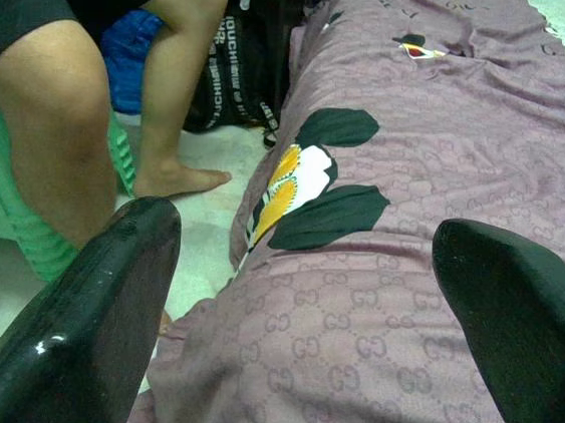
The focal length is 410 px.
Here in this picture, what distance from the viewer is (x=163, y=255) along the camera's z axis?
0.090m

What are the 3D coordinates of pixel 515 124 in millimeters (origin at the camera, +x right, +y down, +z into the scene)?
(271, -101, 472)

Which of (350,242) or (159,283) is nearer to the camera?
(159,283)

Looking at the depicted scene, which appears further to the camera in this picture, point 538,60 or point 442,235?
point 538,60

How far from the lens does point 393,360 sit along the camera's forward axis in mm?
211

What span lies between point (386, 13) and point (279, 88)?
17.94 inches

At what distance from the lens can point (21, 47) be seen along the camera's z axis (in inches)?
15.93

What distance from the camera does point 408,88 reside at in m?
0.542

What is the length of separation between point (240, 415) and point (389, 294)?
4.33 inches

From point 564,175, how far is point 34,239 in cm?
77.7

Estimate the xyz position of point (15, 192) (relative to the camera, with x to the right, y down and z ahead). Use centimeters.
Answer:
(-43.4, -3.0, 66.2)

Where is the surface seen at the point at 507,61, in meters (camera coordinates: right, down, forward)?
(0.331, -0.221, 0.593)

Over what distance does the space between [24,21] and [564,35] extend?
0.982 m

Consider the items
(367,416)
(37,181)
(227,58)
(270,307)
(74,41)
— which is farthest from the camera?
(227,58)

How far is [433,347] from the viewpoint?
0.706 feet

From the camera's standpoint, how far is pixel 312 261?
290mm

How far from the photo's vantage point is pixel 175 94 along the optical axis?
80.5cm

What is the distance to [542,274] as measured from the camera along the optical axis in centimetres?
6.8

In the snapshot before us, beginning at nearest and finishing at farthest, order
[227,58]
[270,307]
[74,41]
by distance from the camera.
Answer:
[270,307] → [74,41] → [227,58]

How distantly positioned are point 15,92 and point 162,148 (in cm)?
44.3

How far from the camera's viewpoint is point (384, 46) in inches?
25.59

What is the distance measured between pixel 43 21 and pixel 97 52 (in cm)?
5.8

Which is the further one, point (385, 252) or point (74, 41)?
point (74, 41)
